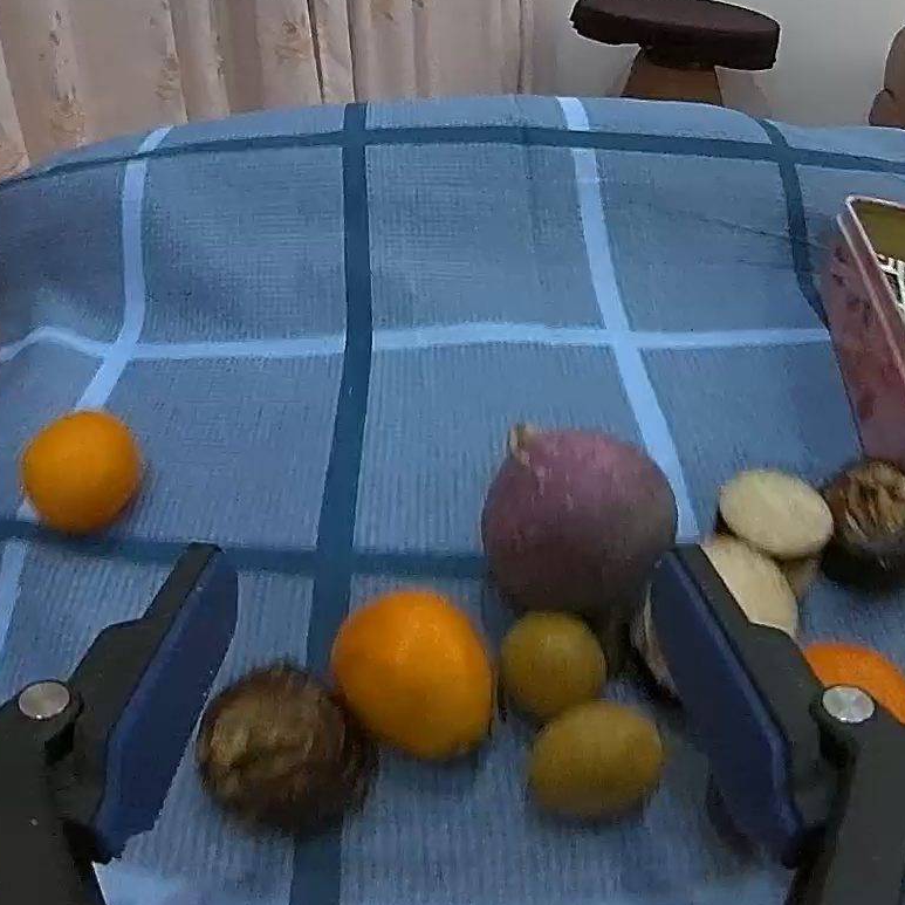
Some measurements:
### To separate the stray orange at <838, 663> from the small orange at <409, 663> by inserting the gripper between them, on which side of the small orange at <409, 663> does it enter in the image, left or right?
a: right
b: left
a

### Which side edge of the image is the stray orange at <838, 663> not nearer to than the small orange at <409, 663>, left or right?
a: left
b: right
a

